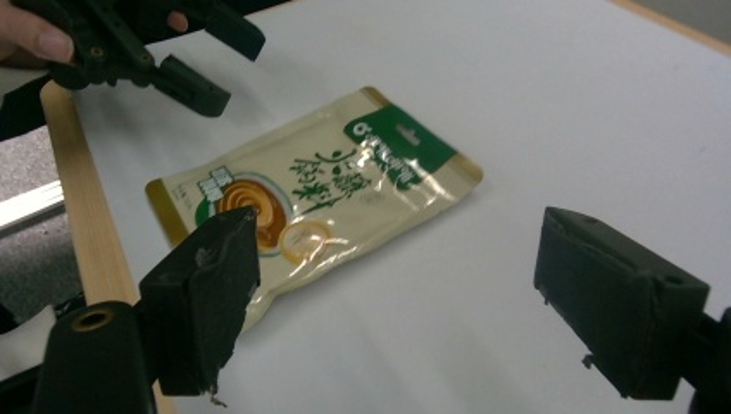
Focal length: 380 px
Find the pouch and give the pixel.

(x=312, y=192)

